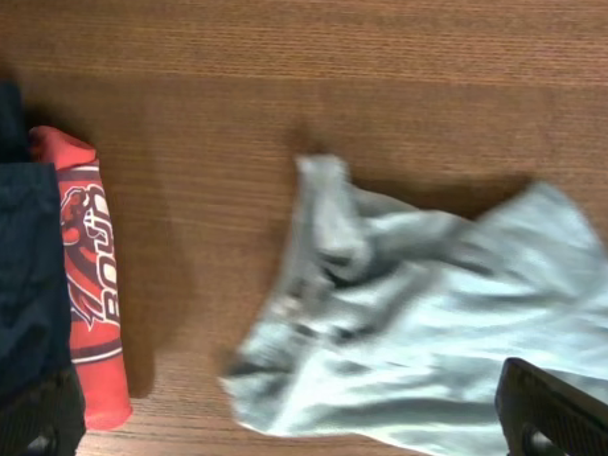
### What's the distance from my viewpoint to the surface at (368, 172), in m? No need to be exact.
0.29m

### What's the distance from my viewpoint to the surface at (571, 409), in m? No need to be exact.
0.07m

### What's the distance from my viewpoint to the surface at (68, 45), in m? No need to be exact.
0.30m

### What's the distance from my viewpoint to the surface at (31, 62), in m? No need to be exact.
0.30m

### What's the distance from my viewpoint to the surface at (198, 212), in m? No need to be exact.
0.30m

